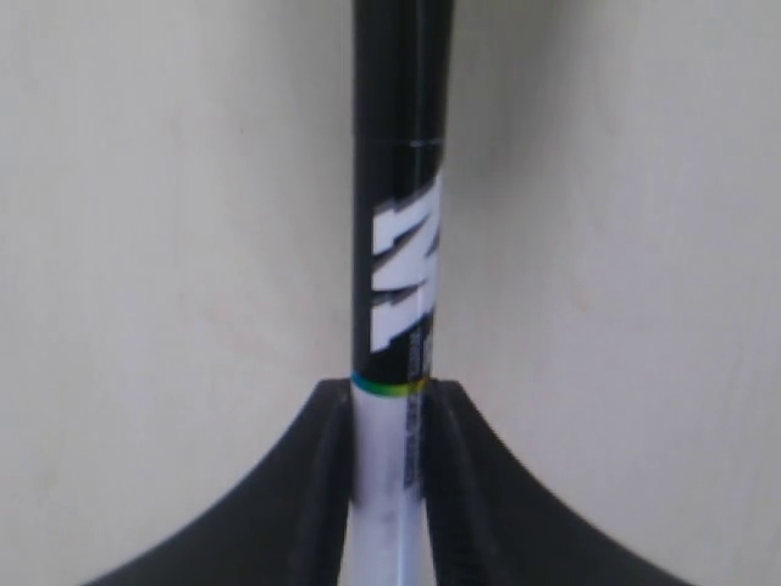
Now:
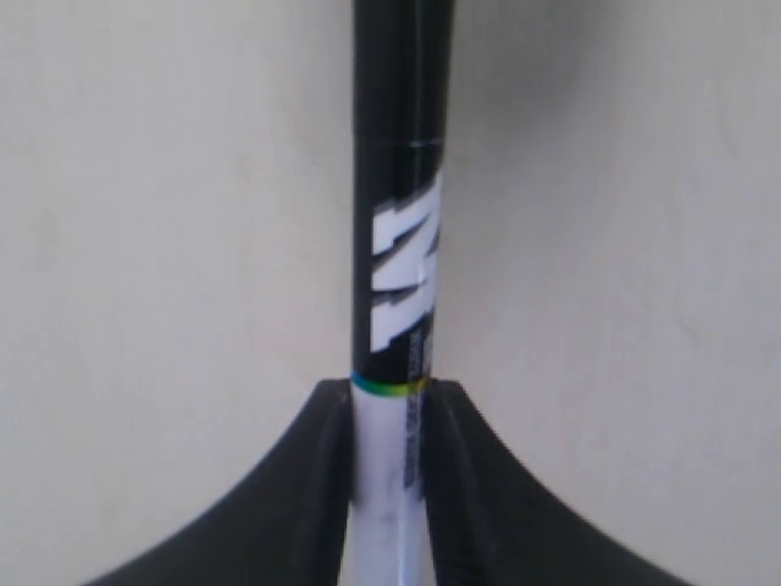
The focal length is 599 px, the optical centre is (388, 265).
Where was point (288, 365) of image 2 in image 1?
[212, 344]
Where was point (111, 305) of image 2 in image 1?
[46, 283]
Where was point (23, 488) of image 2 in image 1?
out of view
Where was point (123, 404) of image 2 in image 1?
[53, 382]
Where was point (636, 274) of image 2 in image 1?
[521, 260]
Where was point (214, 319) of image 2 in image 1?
[143, 298]
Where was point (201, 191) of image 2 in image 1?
[135, 175]
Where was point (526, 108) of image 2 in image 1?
hidden
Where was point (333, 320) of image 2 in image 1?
[254, 300]
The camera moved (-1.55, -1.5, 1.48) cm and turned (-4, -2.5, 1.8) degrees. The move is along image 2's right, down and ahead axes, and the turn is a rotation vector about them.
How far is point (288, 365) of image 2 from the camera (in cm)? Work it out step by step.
In image 1: (212, 344)
Lens distortion: small
Corrected for the turn = (212, 344) rotated by (4, 2.5, -1.8) degrees = (243, 306)
Disparity in y = 306 - 365 = -59 px
Pixels from centre = 306 - 265 = 41 px
Depth = (focal length * move down - pixels from centre * move ahead) / disparity = (599 * (-1.5) - 41 * 1.48) / (-59) = (-898.5 - 60.68) / (-59) = -959.18 / (-59) = 16.3 cm
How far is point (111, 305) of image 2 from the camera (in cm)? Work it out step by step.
In image 1: (46, 283)
Lens distortion: small
Corrected for the turn = (46, 283) rotated by (4, 2.5, -1.8) degrees = (80, 251)
Disparity in y = 251 - 305 = -54 px
Pixels from centre = 251 - 265 = -14 px
Depth = (focal length * move down - pixels from centre * move ahead) / disparity = (599 * (-1.5) - (-14) * 1.48) / (-54) = (-898.5 - (-20.72)) / (-54) = -877.78 / (-54) = 16.3 cm
